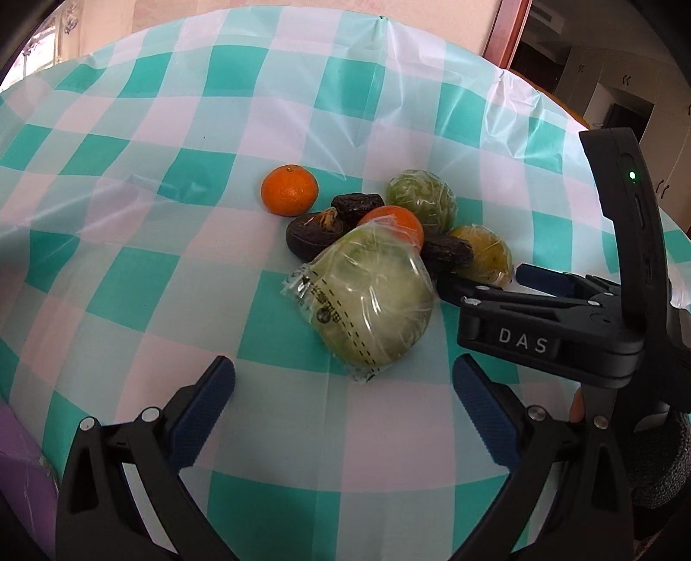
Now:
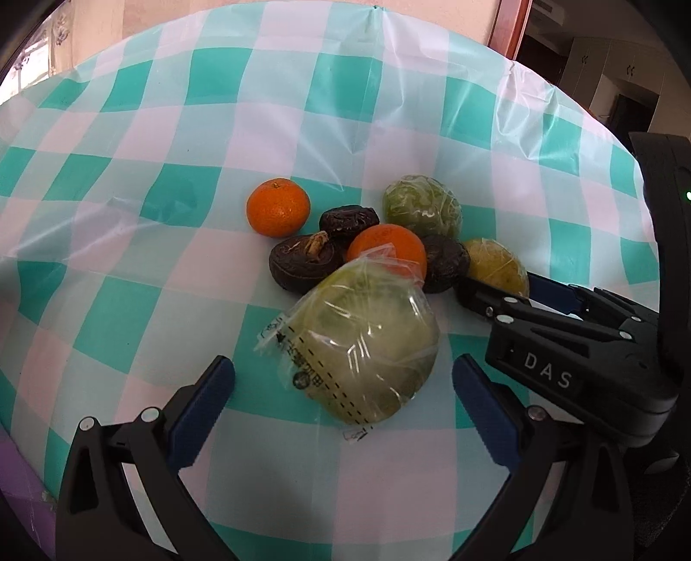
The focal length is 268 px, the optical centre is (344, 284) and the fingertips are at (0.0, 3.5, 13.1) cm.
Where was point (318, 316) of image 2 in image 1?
[337, 264]
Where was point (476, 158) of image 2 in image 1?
[466, 155]
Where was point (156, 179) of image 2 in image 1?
[173, 161]
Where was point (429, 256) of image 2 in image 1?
[425, 236]
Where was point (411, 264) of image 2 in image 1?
[410, 231]
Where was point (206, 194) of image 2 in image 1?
[220, 178]
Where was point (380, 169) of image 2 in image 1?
[379, 162]
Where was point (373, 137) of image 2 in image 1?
[374, 133]
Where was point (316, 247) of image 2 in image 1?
[330, 219]
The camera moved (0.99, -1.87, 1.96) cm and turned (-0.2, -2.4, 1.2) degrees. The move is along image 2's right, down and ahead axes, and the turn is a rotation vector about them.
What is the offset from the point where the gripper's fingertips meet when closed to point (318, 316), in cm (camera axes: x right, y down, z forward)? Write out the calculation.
Same point in image 1: (337, 264)
Lens distortion: small
With the camera's turn undone = (337, 264) rotated by (0.2, 2.4, -1.2) degrees = (348, 263)
Parallax in y = 263 − 316 = -53 px
Pixels from centre = 263 − 284 = -21 px
Depth = (focal length × move down − pixels from centre × move ahead) ÷ parallax = (268 × (-1.87) − (-21) × 1.96) ÷ (-53) = (-501.16 − (-41.16)) ÷ (-53) = -460 ÷ (-53) = 8.7 cm
Right of the camera = (x − centre x) × depth ÷ focal length = (318 − 344) × 8.7 ÷ 268 = -0.8 cm
Down from the camera = (y − centre y) × depth ÷ focal length = (316 − 284) × 8.7 ÷ 268 = 1.0 cm
From the fingertips = (right, down, depth) − fingertips = (-0.8, 1.0, 8.7) − (0.0, 3.5, 13.1) = (-0.8, -2.5, -4.4) cm
Would closing now pinch that exact spot? no
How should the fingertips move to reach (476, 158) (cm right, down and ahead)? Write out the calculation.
Same point in image 1: (466, 155)
Lens distortion: too large to triangulate
Estimated depth ≈ 19.2 cm
Right of the camera ≈ 11.4 cm
Down from the camera ≈ -10.9 cm
From the fingertips = (right, down, depth) − fingertips = (11.4, -10.9, 19.2) − (0.0, 3.5, 13.1) = (11.4, -14.4, 6.1) cm
Would closing now pinch that exact spot? no
